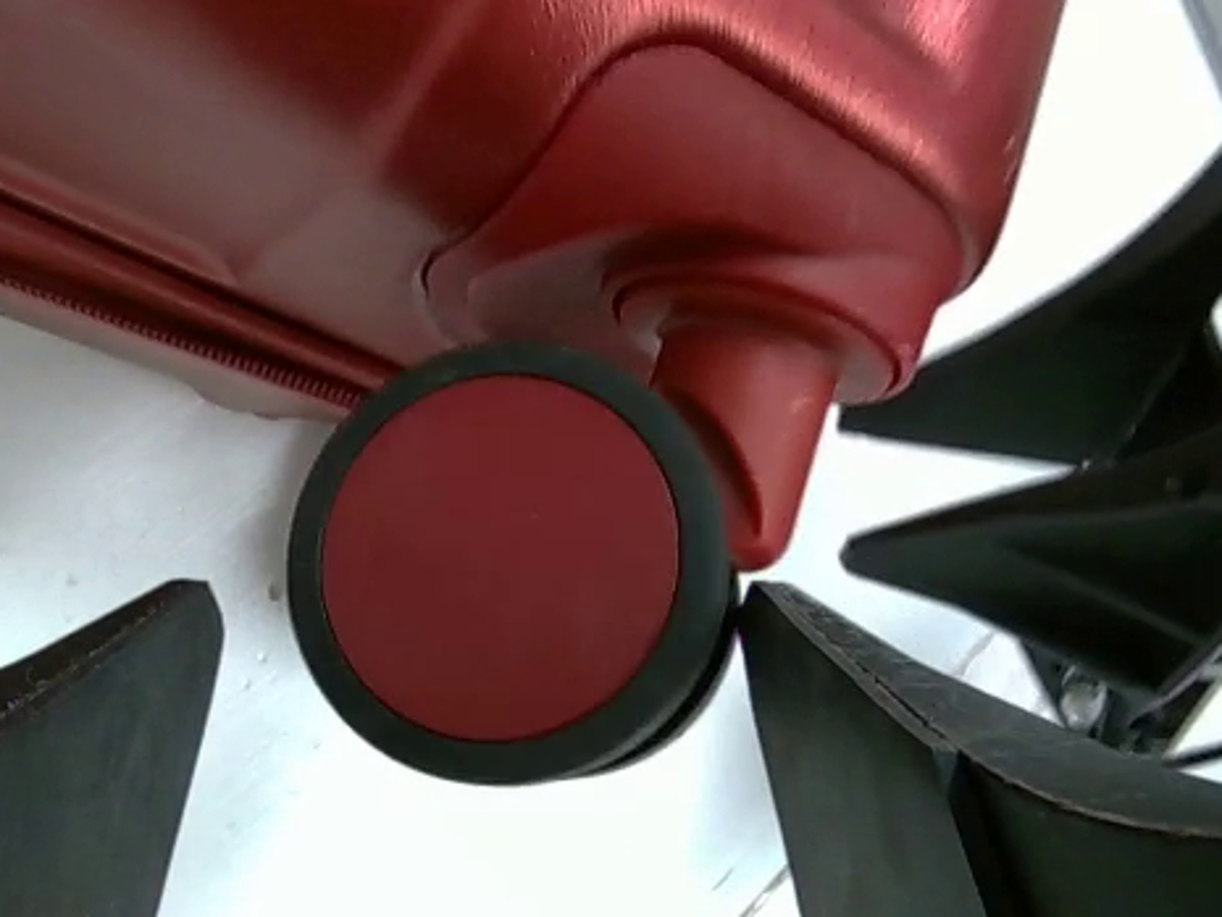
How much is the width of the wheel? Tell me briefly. Somewhere near 5.9 centimeters.
